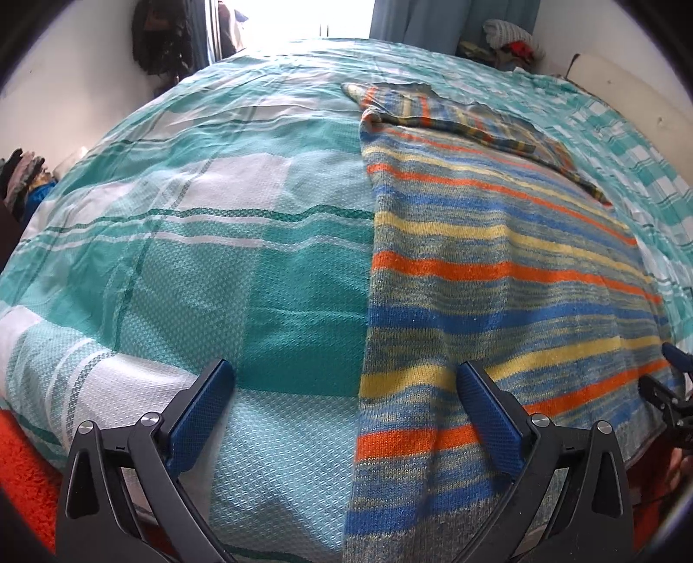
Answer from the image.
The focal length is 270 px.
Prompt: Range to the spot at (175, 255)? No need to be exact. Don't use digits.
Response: One hundred eighteen millimetres

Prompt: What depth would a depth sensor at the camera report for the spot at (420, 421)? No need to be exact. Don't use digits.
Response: Eighty-one millimetres

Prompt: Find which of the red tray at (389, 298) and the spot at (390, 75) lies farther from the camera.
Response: Not in the image

